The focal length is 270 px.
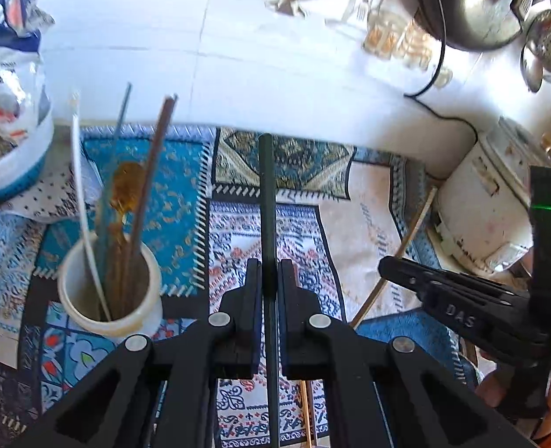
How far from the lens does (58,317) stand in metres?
0.215

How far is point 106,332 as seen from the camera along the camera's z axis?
0.530ft

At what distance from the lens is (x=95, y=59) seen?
26.1 cm

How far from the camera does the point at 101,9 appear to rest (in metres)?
0.205

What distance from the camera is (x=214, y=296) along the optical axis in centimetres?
29.7

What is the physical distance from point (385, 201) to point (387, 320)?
9.41 inches

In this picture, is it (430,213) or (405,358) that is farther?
(430,213)

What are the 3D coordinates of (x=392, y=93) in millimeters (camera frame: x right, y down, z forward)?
(192, -206, 370)

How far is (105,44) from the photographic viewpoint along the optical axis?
24.7 cm

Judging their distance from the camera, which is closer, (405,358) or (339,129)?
(405,358)

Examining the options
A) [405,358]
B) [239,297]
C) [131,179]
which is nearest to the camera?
[405,358]

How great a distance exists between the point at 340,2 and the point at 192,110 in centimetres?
26.3

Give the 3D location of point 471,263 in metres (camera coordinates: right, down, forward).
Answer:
(0.378, 0.086, 0.418)

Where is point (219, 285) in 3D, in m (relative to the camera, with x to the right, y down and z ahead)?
(-0.065, 0.073, 0.306)

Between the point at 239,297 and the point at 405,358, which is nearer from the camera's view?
the point at 405,358

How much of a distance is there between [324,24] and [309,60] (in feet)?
0.188

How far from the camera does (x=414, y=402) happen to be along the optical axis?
1.87 inches

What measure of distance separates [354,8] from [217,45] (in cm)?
19.0

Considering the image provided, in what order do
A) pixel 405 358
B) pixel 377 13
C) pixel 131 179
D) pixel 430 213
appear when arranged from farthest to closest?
pixel 430 213 > pixel 377 13 > pixel 131 179 > pixel 405 358

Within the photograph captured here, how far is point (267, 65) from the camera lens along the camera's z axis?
12.61 inches

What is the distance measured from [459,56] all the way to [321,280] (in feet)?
1.397

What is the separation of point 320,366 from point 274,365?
60 mm

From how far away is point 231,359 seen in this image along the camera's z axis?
7.0 cm
